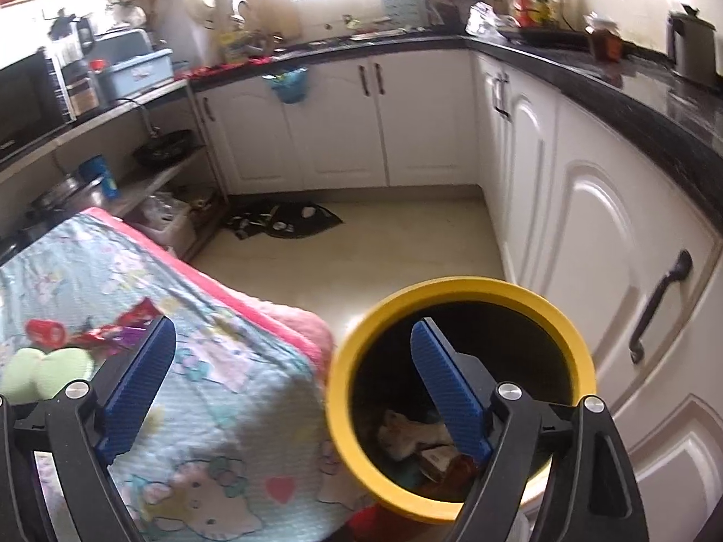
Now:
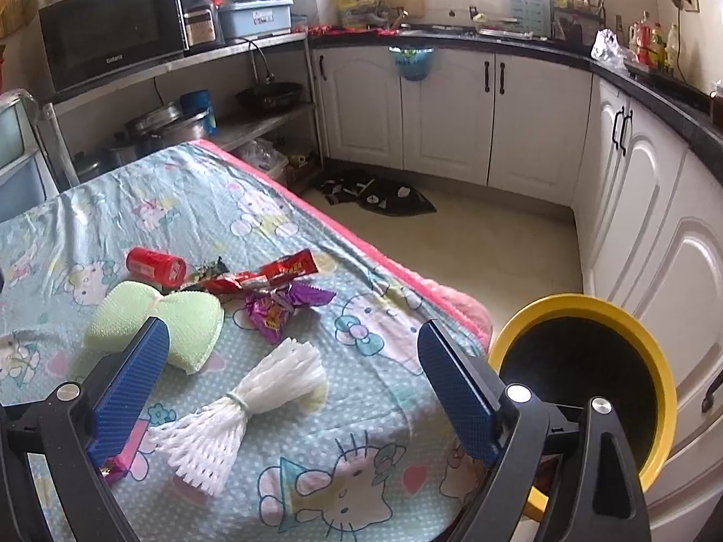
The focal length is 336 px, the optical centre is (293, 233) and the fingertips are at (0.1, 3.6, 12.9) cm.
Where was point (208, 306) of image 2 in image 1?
[77, 359]
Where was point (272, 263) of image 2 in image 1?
[125, 314]
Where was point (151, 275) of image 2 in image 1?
[42, 341]
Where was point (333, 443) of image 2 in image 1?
[167, 459]
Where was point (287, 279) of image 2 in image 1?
[137, 326]
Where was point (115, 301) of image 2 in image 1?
[13, 367]
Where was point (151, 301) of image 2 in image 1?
[37, 361]
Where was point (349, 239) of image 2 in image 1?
[193, 280]
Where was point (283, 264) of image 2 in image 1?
[132, 313]
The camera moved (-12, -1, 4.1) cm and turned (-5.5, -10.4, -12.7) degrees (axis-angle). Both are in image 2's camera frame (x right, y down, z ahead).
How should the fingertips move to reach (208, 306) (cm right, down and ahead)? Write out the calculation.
Match in image 1: (77, 359)
Lens distortion: too large to triangulate
Depth ≈ 29.3 cm
Right of the camera ≈ -7.7 cm
Down from the camera ≈ 6.6 cm
Offset = (right, down, depth) - fingertips = (-7.7, 6.6, 29.3) - (0.1, 3.6, 12.9) = (-7.8, 3.0, 16.4) cm
Between the fingers? no
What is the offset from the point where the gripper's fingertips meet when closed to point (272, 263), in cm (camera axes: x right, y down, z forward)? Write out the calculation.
Match in image 1: (125, 314)
Lens distortion: too large to triangulate
Depth ≈ 34.0 cm
Right of the camera = (x - centre x) · depth / focal length = (272 - 293) · 34.0 / 336 = -2.1 cm
Down from the camera = (y - centre y) · depth / focal length = (263 - 233) · 34.0 / 336 = 3.0 cm
Offset = (right, down, depth) - fingertips = (-2.1, 3.0, 34.0) - (0.1, 3.6, 12.9) = (-2.2, -0.6, 21.1) cm
Between the fingers? no
